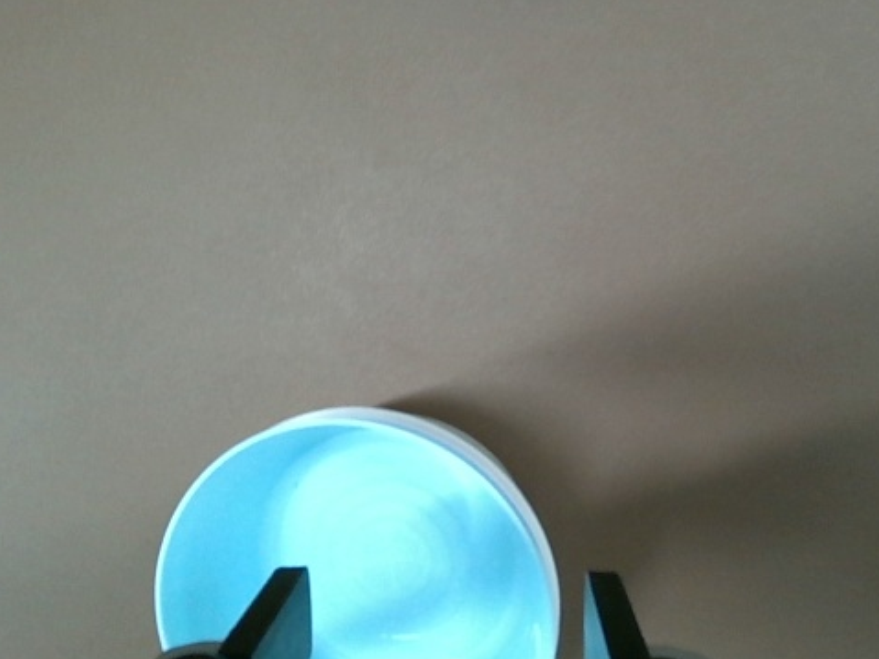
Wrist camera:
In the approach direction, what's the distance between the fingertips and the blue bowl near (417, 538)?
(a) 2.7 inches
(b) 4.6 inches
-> a
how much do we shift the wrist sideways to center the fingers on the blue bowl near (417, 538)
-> Left by 0.6 inches
